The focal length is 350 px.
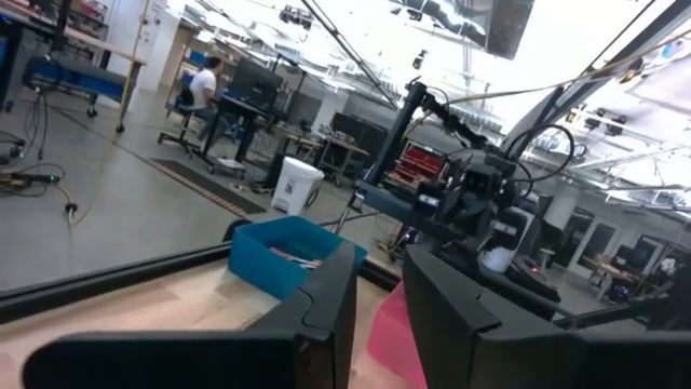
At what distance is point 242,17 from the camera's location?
5.46 metres

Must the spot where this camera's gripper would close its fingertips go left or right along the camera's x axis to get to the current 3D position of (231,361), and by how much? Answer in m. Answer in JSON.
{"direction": "left", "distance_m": 0.022}

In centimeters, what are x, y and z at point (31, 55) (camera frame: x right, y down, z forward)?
(-238.9, -107.2, 261.2)

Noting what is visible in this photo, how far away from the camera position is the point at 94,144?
3.67 m

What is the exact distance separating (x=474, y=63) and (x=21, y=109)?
5.05 m

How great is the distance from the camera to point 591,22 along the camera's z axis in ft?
10.99

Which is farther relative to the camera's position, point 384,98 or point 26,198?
point 384,98

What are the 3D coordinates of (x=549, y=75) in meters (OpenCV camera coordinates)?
(2.392, -1.466, 4.136)

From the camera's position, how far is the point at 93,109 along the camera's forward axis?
4.55 meters

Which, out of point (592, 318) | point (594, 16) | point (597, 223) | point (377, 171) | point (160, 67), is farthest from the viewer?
point (160, 67)

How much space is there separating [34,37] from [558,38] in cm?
467.0

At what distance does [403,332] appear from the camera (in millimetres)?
465

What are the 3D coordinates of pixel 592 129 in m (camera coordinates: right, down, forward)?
(3.045, -0.860, 4.327)

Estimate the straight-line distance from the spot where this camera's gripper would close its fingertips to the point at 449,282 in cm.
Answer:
3.4

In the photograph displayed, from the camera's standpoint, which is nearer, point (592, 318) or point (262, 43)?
point (592, 318)

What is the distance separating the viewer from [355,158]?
18.610ft

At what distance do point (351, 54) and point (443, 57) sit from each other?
4.403 feet

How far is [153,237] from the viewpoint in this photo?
238.2 centimetres

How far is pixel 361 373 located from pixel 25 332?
34.9cm

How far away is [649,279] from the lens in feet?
14.00

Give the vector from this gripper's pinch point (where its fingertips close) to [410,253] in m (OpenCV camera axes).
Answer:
(0.007, -0.004, -0.013)

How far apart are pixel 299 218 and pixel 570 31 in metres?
4.03

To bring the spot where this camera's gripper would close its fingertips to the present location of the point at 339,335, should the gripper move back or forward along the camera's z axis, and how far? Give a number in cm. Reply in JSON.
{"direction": "back", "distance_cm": 5.0}

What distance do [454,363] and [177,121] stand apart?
20.194 feet

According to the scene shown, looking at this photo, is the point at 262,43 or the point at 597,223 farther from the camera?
the point at 262,43

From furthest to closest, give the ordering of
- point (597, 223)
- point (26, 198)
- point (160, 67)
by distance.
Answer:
point (160, 67)
point (597, 223)
point (26, 198)

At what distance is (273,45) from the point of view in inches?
216.31
